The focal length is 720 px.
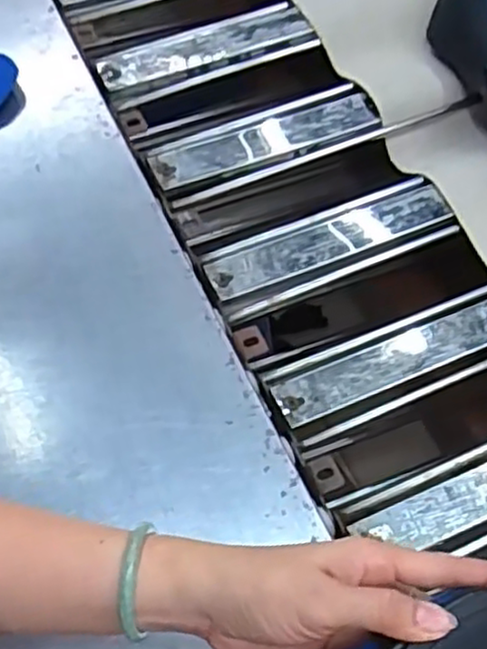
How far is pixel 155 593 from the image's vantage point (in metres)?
0.325

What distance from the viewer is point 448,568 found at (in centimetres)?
33.7

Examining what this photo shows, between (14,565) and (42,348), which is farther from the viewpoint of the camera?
(42,348)

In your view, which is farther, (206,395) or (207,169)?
(207,169)

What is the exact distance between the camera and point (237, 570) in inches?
12.59

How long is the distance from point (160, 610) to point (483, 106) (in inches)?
25.66

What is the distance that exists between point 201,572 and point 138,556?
1.32 inches

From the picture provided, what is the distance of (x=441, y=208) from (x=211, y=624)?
504mm

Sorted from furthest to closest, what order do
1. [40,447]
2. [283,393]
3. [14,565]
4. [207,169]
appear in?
[207,169] → [283,393] → [40,447] → [14,565]

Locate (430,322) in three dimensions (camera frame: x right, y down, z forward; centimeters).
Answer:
(16.4, 0.0, 64.0)

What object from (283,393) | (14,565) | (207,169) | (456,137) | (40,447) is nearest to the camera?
(14,565)

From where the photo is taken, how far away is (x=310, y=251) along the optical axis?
2.186 feet

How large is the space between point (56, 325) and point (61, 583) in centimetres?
28.3

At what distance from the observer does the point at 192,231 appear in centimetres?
69.7

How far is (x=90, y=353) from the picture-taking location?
1.857 ft

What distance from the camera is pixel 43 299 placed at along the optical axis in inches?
23.28

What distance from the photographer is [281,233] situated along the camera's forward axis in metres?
0.679

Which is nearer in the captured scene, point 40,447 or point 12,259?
point 40,447

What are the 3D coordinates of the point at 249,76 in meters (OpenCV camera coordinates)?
(0.006, -0.257, 0.805)

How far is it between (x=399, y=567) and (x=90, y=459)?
26.7cm

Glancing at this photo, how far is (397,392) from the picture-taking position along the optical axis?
1.963 ft

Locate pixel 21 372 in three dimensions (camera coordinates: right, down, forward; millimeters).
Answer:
(-173, 39, 555)

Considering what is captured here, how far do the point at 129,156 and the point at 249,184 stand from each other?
4.69 inches
